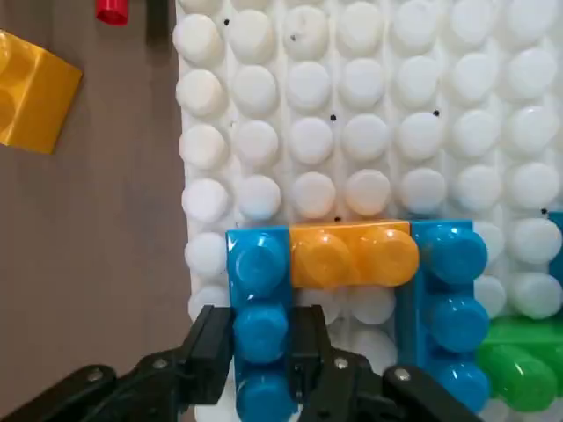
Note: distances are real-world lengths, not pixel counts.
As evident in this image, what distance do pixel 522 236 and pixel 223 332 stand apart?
17.5 centimetres

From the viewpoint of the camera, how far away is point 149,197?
237 millimetres

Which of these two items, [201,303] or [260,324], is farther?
[201,303]

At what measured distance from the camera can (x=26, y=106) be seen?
205mm

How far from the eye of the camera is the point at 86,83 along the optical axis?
0.775 feet

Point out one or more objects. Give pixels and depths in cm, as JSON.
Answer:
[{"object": "bright blue three-stud brick", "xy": [259, 324], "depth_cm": 12.9}, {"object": "baseplate", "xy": [369, 115], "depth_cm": 19.2}, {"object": "orange-yellow two-stud brick", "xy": [354, 255], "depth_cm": 16.4}]

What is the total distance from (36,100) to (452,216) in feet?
0.86

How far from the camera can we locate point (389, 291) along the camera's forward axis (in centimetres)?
19.6

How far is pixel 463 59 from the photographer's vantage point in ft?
0.62

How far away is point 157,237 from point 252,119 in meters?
0.11

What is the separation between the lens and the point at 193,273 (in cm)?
20.9

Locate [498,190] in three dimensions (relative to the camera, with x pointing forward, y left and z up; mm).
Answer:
(192, -122, 14)

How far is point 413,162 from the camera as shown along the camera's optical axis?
0.642 ft

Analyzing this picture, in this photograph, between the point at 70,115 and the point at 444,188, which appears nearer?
the point at 444,188

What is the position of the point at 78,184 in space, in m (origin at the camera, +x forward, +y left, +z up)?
(0.239, 0.146, 0.022)

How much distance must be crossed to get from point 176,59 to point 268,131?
0.10 m

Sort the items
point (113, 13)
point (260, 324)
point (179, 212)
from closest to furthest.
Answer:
point (260, 324) → point (113, 13) → point (179, 212)

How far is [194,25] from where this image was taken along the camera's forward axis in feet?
0.63
